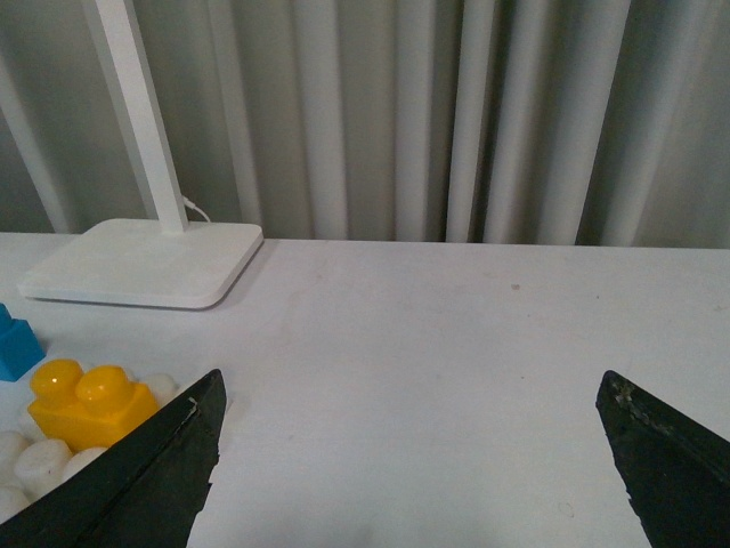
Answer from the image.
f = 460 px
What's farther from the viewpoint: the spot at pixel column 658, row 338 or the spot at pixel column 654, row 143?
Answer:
spot at pixel column 654, row 143
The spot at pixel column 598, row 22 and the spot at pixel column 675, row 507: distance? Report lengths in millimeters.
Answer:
477
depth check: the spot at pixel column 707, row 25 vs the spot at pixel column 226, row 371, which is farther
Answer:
spot at pixel column 707, row 25
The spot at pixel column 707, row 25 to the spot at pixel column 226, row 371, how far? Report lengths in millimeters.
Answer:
532
